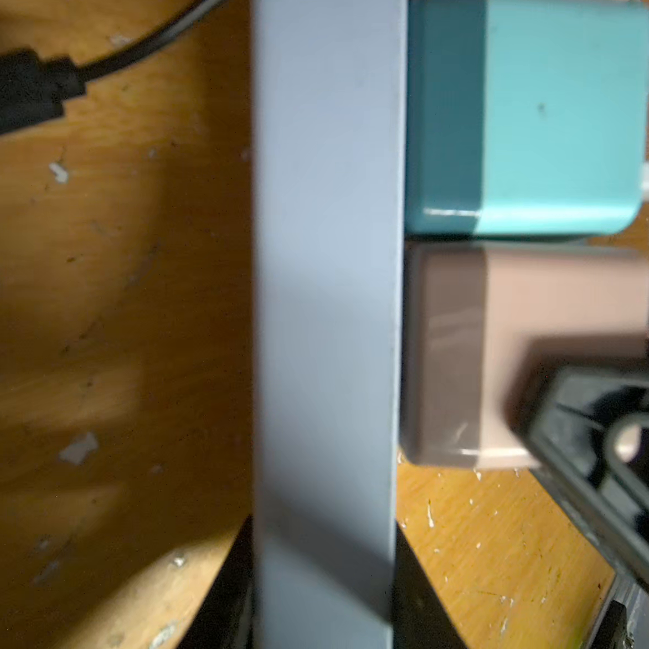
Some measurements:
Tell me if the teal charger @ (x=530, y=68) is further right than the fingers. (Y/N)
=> Y
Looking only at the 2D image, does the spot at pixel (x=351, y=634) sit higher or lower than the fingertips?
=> lower
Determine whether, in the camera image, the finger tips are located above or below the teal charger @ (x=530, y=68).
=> below
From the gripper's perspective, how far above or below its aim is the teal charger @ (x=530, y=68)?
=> 3.7 inches up
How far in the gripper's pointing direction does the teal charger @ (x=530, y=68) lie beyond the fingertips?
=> roughly 0.4 inches
